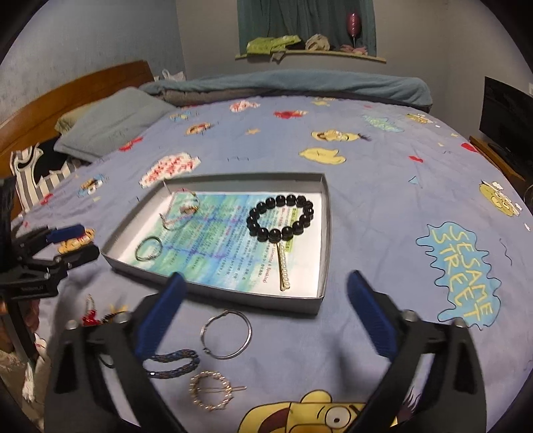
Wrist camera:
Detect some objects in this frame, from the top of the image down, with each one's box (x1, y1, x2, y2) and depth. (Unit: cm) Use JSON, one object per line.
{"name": "blue pillow", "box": [54, 87, 175, 162], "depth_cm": 77.4}
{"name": "gray shallow box", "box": [101, 173, 331, 314], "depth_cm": 24.7}
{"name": "black bead bracelet", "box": [246, 194, 314, 243], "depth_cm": 23.9}
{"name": "dark braided hair tie", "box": [147, 349, 200, 379], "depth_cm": 14.8}

